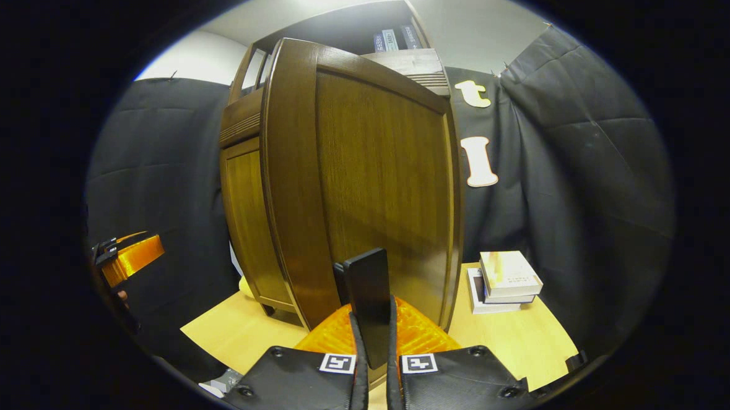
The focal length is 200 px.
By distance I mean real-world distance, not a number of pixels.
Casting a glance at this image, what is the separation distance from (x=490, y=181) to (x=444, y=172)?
0.79 meters

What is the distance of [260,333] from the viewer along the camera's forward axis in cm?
41.5

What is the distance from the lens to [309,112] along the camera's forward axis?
0.14 m

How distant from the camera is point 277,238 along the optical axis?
13.0cm

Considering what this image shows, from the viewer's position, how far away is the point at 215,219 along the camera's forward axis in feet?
2.65

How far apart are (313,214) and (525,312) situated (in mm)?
646

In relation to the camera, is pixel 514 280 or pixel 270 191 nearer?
pixel 270 191

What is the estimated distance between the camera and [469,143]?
90.0 cm

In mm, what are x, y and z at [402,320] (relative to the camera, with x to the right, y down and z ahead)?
(22, 79, 101)

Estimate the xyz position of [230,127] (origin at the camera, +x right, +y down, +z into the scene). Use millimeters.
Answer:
(-353, -236, 394)

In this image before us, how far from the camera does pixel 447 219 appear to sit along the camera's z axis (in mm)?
296

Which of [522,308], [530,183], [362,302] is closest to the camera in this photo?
[362,302]

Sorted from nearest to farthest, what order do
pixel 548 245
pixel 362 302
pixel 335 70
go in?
1. pixel 362 302
2. pixel 335 70
3. pixel 548 245

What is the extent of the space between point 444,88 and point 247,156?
42.6cm

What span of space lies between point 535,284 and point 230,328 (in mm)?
937

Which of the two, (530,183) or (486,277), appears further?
(530,183)

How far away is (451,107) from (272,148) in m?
0.29

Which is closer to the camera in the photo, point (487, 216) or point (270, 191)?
point (270, 191)

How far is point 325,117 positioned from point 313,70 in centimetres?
5.5

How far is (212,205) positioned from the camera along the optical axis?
0.80 metres

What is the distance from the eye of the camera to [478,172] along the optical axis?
892 millimetres

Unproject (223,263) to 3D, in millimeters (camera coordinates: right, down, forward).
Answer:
(-749, 330, 807)

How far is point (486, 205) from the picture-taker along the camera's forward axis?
88.8 centimetres
